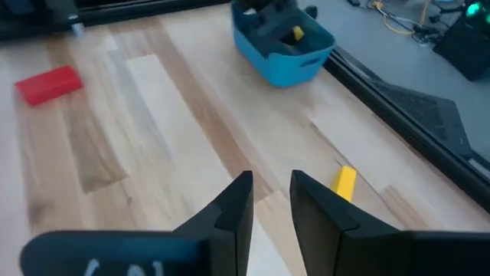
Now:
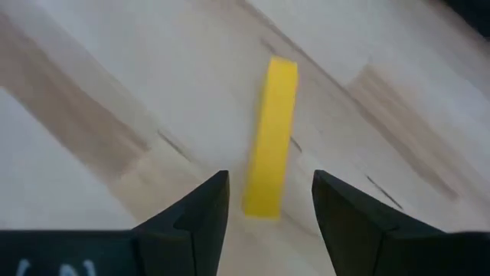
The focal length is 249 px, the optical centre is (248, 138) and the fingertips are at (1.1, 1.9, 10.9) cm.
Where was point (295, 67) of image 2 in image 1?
[355, 171]
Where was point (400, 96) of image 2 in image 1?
[410, 204]
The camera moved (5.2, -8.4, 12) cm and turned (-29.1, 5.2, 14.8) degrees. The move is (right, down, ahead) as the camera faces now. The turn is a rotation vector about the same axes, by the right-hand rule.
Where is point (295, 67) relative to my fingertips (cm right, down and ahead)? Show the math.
Same point in image 1: (355, 171)
Lens distortion: small
Corrected for the turn = (355, 171) rotated by (29.1, -5.2, -14.8) degrees = (325, 14)
Disparity in y = 14 - 67 = -53 px
Pixels from centre = 14 - 138 = -124 px
Depth = (focal length · move down - pixels from centre · move ahead) / disparity = (249 · (-8.4) - (-124) · 12) / (-53) = (-2091.6 - (-1488)) / (-53) = -603.6 / (-53) = 11.4 cm
Right of the camera = (x - centre x) · depth / focal length = (295 - 248) · 11.4 / 249 = 2.2 cm
Down from the camera = (y - centre y) · depth / focal length = (67 - 138) · 11.4 / 249 = -3.3 cm
Offset = (right, down, depth) - fingertips = (2.2, -3.3, 11.4) - (1.1, 1.9, 10.9) = (1.1, -5.2, 0.5) cm
Would closing now pinch that exact spot? no
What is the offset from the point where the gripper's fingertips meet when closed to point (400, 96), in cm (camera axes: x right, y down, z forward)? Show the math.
Same point in image 1: (410, 204)
Lens distortion: small
Corrected for the turn = (410, 204) rotated by (29.1, -5.2, -14.8) degrees = (379, 35)
Disparity in y = 35 - 96 = -61 px
Pixels from centre = 35 - 138 = -103 px
Depth = (focal length · move down - pixels from centre · move ahead) / disparity = (249 · (-8.4) - (-103) · 12) / (-61) = (-2091.6 - (-1236)) / (-61) = -855.6 / (-61) = 14.0 cm
Right of the camera = (x - centre x) · depth / focal length = (400 - 248) · 14.0 / 249 = 8.5 cm
Down from the camera = (y - centre y) · depth / focal length = (96 - 138) · 14.0 / 249 = -2.4 cm
Offset = (right, down, depth) - fingertips = (8.5, -2.4, 14.0) - (1.1, 1.9, 10.9) = (7.4, -4.3, 3.1) cm
Would closing now pinch that exact spot? no
